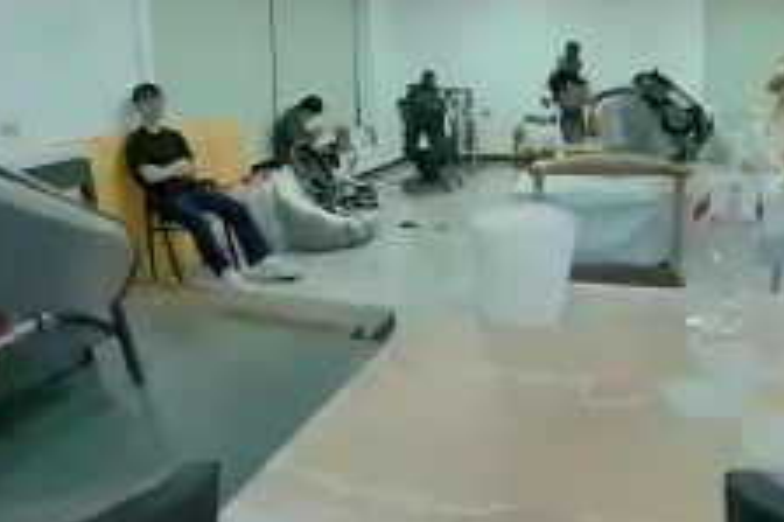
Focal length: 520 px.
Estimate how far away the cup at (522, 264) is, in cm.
50.9
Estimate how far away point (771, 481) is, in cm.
6.6
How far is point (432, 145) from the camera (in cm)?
496.5
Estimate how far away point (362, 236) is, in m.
3.629
